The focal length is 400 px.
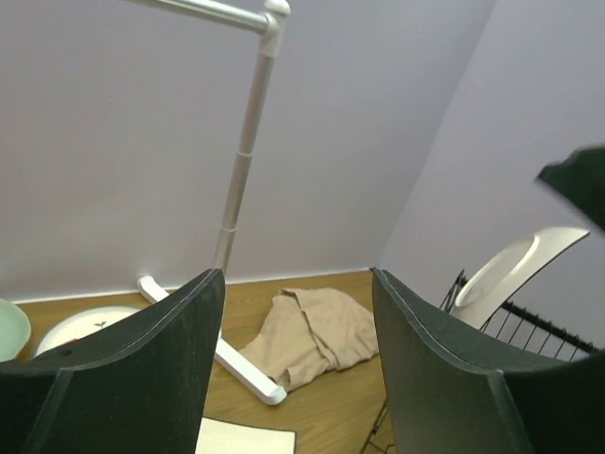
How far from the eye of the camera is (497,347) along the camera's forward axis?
7.6 centimetres

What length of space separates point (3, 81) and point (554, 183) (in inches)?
25.84

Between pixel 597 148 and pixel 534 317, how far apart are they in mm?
560

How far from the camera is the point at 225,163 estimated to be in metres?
0.77

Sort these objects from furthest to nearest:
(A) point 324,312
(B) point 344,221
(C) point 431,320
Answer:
(B) point 344,221, (A) point 324,312, (C) point 431,320

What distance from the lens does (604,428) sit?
35 mm

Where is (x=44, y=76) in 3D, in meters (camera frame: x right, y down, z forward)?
(-0.358, -0.209, 0.564)

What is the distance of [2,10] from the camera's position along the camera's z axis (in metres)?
0.51

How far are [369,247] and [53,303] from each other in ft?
2.46

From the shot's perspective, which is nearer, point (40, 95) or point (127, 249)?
point (40, 95)

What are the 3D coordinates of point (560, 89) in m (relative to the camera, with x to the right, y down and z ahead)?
(0.508, -0.270, 0.770)

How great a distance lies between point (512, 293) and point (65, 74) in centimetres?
67.8

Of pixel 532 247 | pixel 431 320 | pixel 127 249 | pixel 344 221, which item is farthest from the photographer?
pixel 344 221

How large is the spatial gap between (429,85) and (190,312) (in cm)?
93.1

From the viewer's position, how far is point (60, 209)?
668mm

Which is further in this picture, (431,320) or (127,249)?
(127,249)

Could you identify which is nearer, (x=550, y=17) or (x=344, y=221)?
(x=550, y=17)

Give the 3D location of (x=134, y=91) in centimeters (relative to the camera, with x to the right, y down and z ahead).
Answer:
(-26.1, -21.0, 62.8)

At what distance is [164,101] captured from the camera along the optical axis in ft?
2.15

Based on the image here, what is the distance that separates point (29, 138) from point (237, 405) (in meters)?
0.52

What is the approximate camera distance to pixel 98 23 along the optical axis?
559 mm

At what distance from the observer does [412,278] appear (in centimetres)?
108.8

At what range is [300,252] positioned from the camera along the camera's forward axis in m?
1.00
